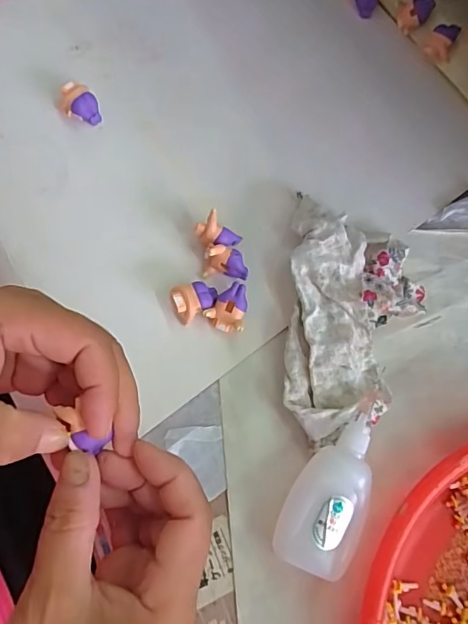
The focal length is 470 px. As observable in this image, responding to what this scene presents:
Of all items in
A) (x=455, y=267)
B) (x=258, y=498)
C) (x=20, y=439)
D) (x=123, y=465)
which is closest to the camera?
(x=20, y=439)

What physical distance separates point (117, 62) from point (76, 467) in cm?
30.7

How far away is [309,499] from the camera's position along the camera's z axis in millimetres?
256

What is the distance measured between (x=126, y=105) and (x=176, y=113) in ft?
0.123

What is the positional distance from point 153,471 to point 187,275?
0.449 ft

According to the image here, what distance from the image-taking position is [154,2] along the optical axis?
38.2 centimetres

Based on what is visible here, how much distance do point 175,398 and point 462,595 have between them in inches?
7.74

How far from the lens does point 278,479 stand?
0.284 meters

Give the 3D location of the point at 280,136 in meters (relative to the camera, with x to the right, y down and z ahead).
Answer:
(0.036, -0.137, 0.356)

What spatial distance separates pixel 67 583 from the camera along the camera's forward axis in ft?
0.642

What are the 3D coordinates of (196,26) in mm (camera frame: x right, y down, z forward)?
(-31, -237, 376)

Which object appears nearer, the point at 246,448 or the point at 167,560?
the point at 167,560

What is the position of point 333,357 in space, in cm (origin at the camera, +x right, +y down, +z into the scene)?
(6.1, 2.7, 28.3)

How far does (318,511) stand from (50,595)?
0.133 meters

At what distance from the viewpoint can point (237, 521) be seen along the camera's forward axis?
0.279m

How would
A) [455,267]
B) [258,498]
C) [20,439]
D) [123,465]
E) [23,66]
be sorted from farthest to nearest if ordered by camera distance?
[23,66] → [455,267] → [258,498] → [123,465] → [20,439]

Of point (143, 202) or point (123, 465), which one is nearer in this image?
point (123, 465)

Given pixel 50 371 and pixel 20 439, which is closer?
pixel 20 439

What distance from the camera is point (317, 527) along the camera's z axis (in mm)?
252

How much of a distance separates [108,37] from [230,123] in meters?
0.126

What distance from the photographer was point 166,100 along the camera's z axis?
359 millimetres

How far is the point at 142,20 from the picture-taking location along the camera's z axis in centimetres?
37.8

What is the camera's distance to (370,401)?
0.893 ft
